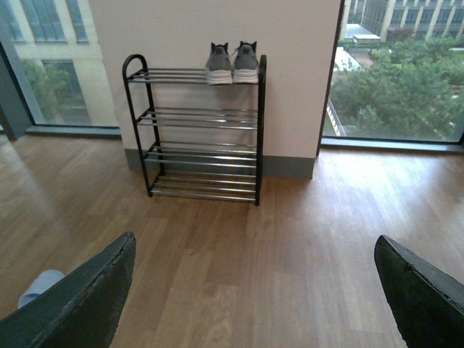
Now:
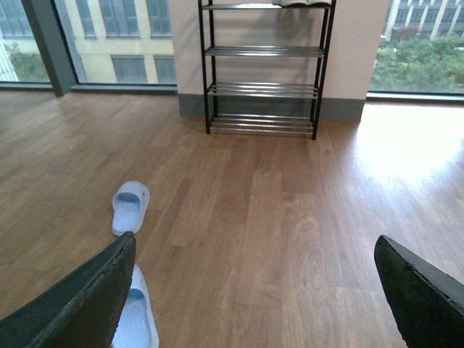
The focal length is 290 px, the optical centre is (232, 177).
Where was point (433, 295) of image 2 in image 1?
on the gripper
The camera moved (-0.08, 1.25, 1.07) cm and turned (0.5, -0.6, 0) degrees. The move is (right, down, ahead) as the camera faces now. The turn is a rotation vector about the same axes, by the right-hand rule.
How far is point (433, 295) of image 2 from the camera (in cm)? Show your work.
Same point in image 1: it moves with the camera, so can't triangulate
Depth by eye: about 7.3 cm
